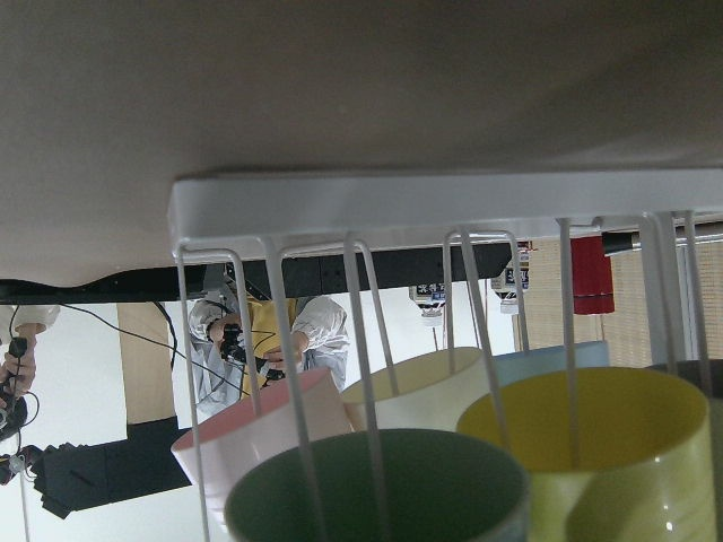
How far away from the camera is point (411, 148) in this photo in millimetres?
113

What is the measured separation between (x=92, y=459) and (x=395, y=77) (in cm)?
119.1

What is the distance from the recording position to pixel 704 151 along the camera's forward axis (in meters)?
0.149

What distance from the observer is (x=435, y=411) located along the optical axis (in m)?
0.224

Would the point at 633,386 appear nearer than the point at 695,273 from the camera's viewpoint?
Yes

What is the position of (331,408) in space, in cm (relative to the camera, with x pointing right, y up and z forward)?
(-1.3, -5.7, 22.5)

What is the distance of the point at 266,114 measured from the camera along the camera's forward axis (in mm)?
82

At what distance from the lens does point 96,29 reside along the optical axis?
5.1 cm

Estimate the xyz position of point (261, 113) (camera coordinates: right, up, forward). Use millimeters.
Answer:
(-16, 25, 81)

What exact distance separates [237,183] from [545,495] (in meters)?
0.113

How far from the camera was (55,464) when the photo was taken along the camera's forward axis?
1.028 metres

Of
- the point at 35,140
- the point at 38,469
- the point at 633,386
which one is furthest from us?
the point at 38,469

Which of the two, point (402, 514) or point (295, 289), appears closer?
point (402, 514)

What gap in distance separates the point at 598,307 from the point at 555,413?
0.638 metres

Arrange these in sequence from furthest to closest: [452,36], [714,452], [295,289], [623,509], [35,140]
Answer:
[295,289] → [714,452] → [623,509] → [35,140] → [452,36]

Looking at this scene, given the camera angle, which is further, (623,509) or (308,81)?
(623,509)

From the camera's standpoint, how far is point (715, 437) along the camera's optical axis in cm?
16.3

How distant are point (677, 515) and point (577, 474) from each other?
0.098 ft

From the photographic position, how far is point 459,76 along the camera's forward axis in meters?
0.073

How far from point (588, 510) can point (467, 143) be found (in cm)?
9.8

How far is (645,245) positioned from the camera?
0.261m

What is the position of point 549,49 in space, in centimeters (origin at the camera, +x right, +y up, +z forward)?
(2.4, 2.8, 6.6)

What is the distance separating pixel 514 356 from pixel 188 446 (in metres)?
0.170
